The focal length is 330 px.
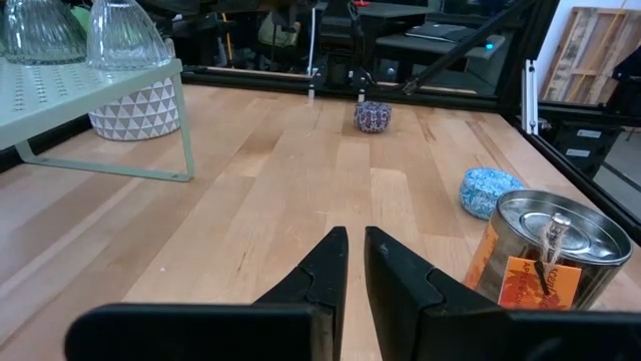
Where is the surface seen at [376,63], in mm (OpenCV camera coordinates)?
(187, -426, 1147)

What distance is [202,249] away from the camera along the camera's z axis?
298mm

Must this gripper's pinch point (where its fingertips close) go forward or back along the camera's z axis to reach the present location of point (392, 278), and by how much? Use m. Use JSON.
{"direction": "back", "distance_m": 0.036}

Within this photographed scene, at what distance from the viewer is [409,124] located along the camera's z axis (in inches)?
24.08

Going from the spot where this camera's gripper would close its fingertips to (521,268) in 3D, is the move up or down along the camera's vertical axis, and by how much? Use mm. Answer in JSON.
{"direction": "down", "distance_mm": 34}

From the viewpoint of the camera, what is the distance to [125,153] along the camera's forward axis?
44.3cm

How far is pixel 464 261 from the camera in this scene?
30.8 cm

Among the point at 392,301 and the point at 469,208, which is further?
the point at 469,208

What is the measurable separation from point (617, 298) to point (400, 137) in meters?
0.35

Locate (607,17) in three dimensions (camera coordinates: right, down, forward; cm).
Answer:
(273.6, -160.2, 309.9)

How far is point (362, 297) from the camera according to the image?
10.42 inches

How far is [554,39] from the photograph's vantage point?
326.6cm

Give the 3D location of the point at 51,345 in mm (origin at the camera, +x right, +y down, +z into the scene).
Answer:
(-181, 108, 214)

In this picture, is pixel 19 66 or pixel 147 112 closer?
pixel 19 66

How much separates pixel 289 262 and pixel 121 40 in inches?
9.59

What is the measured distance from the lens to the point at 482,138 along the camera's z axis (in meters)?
0.58

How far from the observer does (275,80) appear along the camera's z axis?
2.485 ft

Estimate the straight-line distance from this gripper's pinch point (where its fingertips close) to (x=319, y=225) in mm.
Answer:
232

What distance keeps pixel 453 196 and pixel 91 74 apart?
0.40m

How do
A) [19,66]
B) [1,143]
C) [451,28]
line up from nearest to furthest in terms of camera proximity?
[1,143]
[19,66]
[451,28]

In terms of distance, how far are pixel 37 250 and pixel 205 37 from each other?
2.21 metres

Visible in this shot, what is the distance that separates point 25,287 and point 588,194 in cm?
62.2

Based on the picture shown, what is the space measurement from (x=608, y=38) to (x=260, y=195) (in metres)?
4.25

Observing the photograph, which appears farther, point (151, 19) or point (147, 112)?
point (147, 112)

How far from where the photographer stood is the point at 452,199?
1.315 ft

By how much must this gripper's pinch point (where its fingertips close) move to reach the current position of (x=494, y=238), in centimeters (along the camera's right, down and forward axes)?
(10.8, 1.8, 11.4)

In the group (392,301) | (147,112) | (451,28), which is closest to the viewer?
(392,301)
